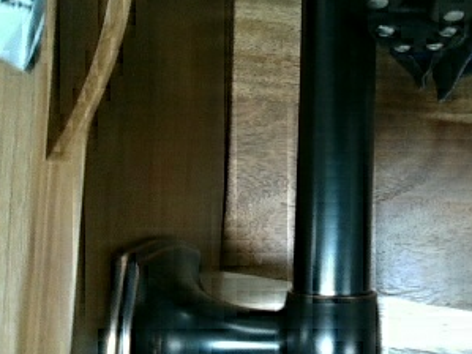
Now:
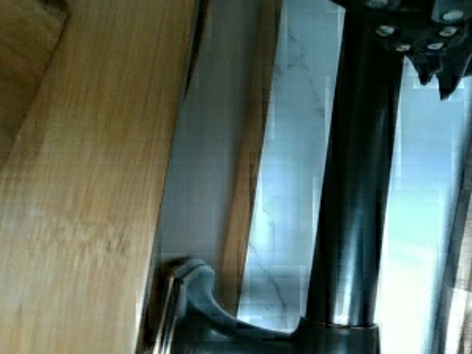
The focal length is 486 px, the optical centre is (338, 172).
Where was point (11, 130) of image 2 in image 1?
out of view
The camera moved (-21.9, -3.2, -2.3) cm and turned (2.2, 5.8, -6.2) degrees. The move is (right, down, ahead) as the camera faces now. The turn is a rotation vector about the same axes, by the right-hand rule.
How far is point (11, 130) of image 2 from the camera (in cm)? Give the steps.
Same point in image 1: out of view, so can't triangulate
Estimated depth ≈ 9.8 cm
